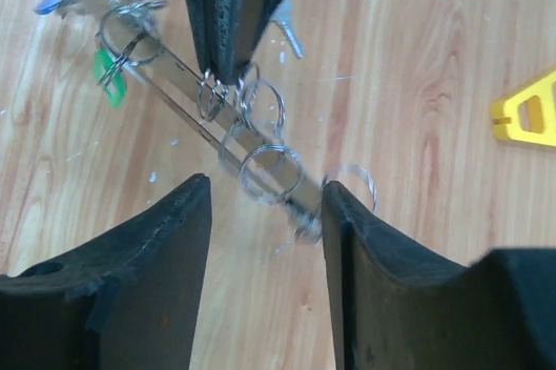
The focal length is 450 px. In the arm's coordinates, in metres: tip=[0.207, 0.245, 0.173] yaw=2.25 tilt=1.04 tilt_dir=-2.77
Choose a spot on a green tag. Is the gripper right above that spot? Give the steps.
Green tag: pixel (116, 88)
Where the gripper would land: (164, 182)
Error right in the picture ~ -0.032 m
Error up in the picture ~ 0.058 m
Picture right, in the arm's axes = (cos(yaw), sin(yaw)) = (cos(2.25), sin(2.25)) = (-0.628, 0.778)
Picture up, in the arm's axes = (-sin(yaw), cos(yaw)) = (-0.778, -0.628)
Move = error right * picture right + error up * picture up = -0.032 * (-0.628, 0.778) + 0.058 * (-0.778, -0.628) = (-0.025, -0.061) m
Goal = tip + move = (0.207, 0.245) + (-0.025, -0.061) = (0.182, 0.184) m
Length of the move = sqrt((-0.025)**2 + (-0.061)**2) = 0.066 m
Lined up (within 0.02 m)? 0.066 >= 0.02, so no
